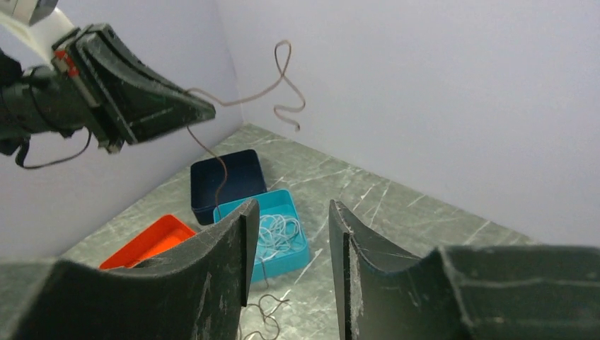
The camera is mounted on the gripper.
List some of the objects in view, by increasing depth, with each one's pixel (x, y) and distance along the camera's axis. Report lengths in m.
white string: [278, 234], 0.706 m
orange plastic bin: [168, 231], 0.733 m
light blue plastic bin: [280, 201], 0.763 m
dark blue plastic bin: [245, 178], 0.863 m

